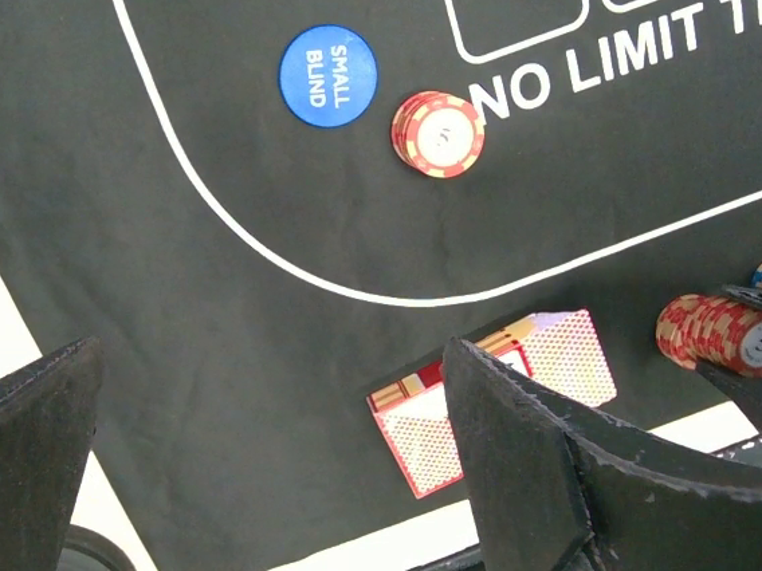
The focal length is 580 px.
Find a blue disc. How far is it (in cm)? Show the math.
Position in the image: (329, 67)
Edge pixels: (328, 24), (328, 126)
Span in pixels = 126 - 24 = 102 px
Physical span: about 4.9 cm
Distance from the camera = focal length * physical span / span in pixels = 580 * 4.9 / 102 = 27.9 cm
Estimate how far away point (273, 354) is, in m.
0.326
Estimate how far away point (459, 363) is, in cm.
13.4
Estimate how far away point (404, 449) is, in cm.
32.6
